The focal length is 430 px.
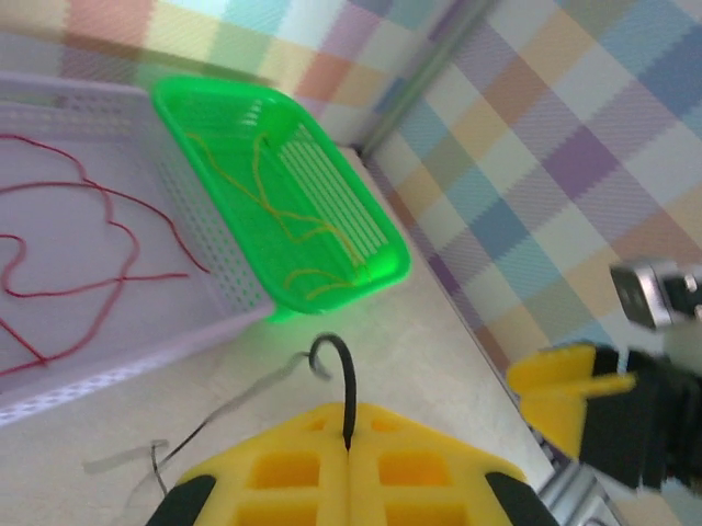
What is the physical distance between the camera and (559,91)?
702 mm

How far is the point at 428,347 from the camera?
677 mm

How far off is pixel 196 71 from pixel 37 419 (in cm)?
49.3

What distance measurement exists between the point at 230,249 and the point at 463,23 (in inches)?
24.42

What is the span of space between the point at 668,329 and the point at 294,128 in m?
0.587

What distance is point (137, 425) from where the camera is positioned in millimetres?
385

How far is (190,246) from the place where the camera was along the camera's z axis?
52.6cm

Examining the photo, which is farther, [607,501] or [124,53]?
[607,501]

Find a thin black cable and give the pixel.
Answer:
(350, 386)

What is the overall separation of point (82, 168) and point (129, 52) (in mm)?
171

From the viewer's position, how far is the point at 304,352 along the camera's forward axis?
537mm

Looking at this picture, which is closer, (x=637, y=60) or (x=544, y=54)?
(x=637, y=60)

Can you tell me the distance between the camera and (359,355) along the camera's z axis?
1.924 feet

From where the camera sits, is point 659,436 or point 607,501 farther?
point 607,501

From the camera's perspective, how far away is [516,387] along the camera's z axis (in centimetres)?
30.4

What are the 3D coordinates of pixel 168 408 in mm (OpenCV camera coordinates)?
(-168, 137, 409)

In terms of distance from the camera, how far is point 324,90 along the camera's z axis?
781mm

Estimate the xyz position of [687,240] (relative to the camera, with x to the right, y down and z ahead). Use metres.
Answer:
(0.488, -0.034, 0.608)
